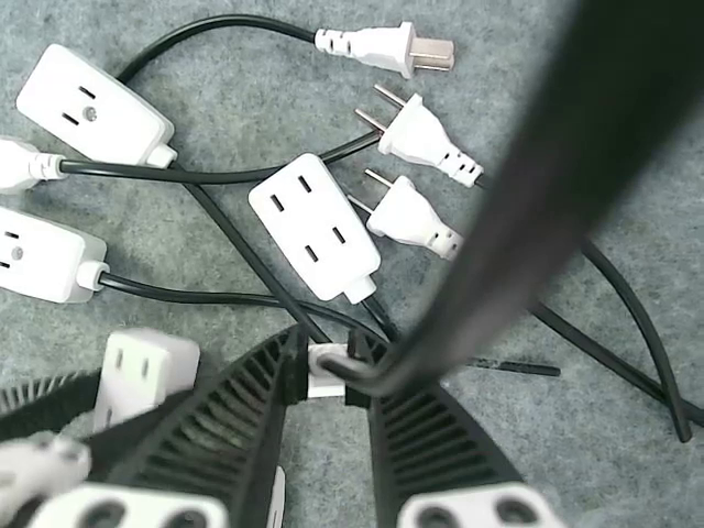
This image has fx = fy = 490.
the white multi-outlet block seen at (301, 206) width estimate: 2.9 cm
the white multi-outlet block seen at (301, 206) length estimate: 5.7 cm
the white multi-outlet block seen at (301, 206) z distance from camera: 17.8 cm
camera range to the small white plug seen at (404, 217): 18.2 cm
